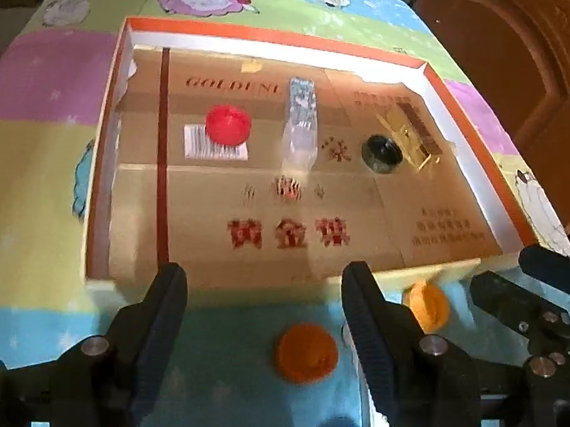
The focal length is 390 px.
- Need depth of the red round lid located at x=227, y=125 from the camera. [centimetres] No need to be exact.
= 25
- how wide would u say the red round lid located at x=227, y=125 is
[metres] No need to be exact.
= 0.03
